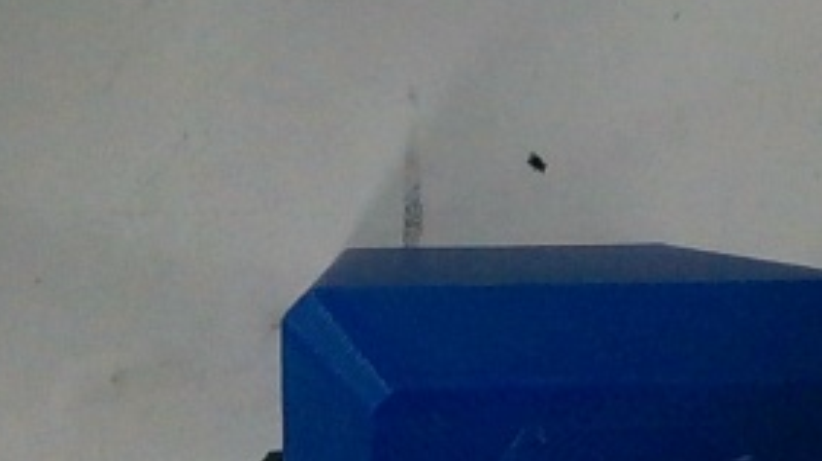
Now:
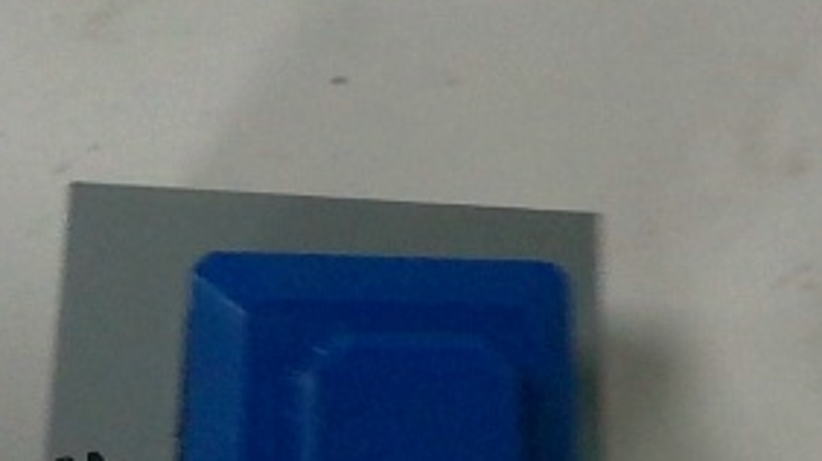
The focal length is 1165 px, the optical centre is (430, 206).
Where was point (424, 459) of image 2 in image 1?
moved
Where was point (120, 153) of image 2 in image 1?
out of view
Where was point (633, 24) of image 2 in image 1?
out of view
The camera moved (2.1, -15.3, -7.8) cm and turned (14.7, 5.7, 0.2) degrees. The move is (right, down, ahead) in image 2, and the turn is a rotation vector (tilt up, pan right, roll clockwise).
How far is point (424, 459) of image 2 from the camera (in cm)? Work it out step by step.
In image 1: it moved, so can't triangulate
Estimated depth ≈ 11.6 cm
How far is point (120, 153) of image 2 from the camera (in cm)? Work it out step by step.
In image 1: out of view, so can't triangulate
Estimated depth ≈ 27.1 cm
